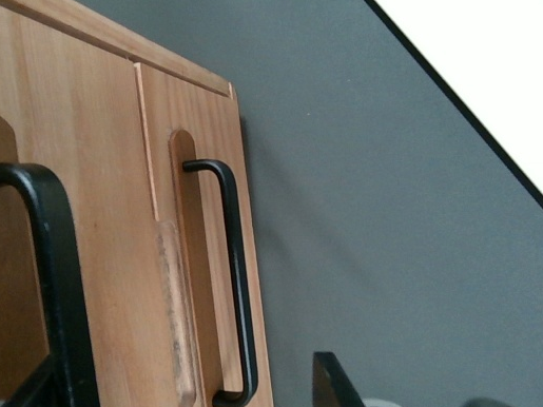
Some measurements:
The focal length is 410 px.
[request] Relative to where the hand is now, is the handle @ <39, 188> left or right?
[reply] left
[request] How far above or below the gripper's pointing line is the handle @ <39, 188> in the wrist camera image?
[reply] up 66 mm
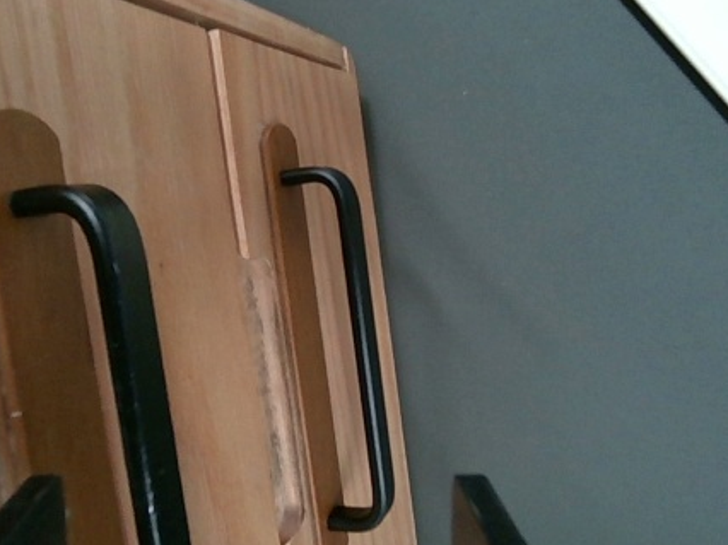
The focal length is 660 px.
[request] Relative to where the hand is now, is the handle @ <356, 520> left or right?
[reply] right
[request] How far above or below the gripper's pointing line is the handle @ <356, 520> in the wrist camera image?
[reply] down 86 mm
